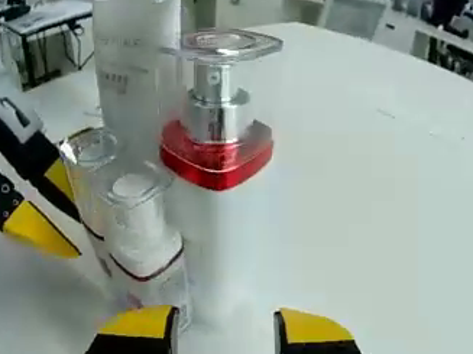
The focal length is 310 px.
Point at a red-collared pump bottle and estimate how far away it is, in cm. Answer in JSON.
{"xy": [217, 143], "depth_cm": 10.8}
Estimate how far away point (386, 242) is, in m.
0.24
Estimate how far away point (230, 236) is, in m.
0.13
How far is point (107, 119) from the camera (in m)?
0.14
